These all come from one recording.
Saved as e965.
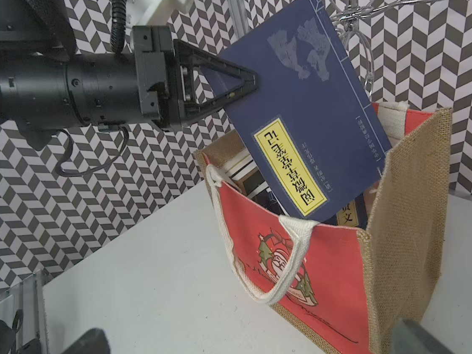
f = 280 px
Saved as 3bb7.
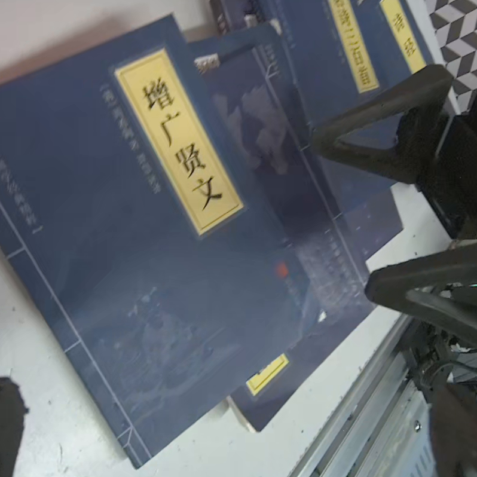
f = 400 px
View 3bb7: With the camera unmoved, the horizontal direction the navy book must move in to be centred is right.
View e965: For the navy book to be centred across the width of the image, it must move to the left.
